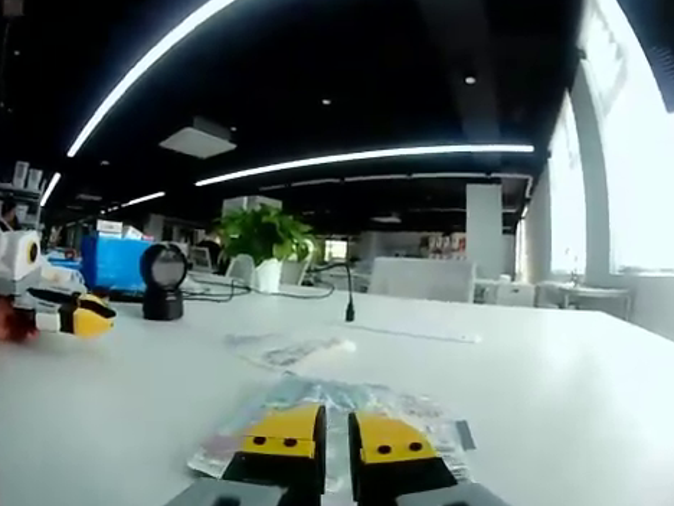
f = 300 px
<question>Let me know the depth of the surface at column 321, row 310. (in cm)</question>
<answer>~71.7 centimeters.</answer>
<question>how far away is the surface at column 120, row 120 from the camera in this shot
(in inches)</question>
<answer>~129.6 inches.</answer>
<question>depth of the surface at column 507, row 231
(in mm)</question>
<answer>~5218 millimeters.</answer>
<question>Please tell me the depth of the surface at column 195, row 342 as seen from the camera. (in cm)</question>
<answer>~37.4 centimeters.</answer>
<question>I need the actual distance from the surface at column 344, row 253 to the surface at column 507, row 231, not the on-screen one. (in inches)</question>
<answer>~124.7 inches.</answer>
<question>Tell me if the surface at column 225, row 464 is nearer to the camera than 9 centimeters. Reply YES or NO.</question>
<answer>NO.</answer>
